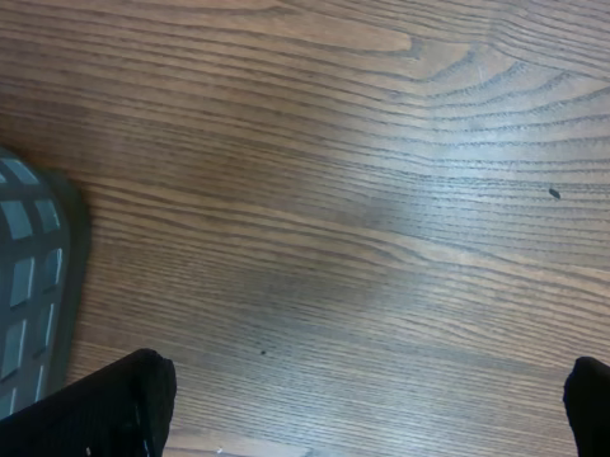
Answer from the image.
Q: Tell me the along-axis distance from the gripper's tips to the grey basket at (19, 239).
A: 9.1cm
